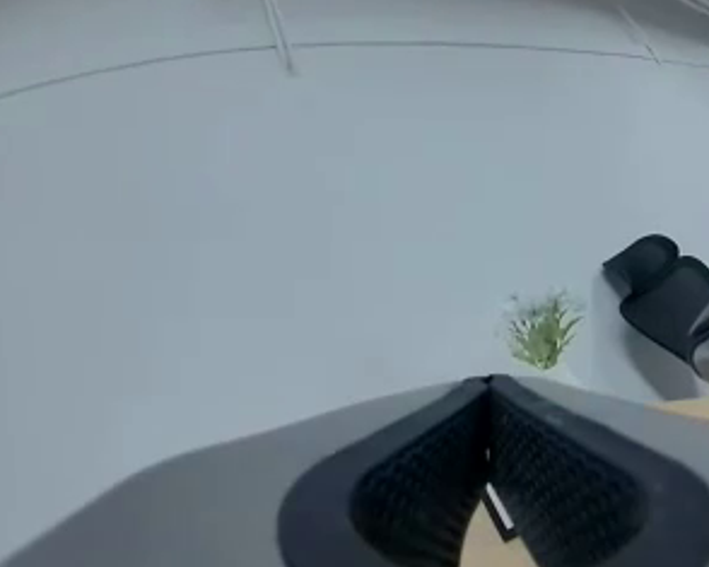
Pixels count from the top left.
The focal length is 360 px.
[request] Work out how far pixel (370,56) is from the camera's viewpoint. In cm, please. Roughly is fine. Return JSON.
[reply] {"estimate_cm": 114}
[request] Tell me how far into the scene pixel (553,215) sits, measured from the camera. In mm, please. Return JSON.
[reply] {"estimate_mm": 1080}
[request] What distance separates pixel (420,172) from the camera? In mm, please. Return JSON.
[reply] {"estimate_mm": 1040}
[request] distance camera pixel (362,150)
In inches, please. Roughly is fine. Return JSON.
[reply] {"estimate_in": 40}
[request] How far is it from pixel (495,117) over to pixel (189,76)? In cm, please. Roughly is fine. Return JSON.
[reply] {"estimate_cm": 104}
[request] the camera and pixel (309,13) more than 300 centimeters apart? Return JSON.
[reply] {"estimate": false}
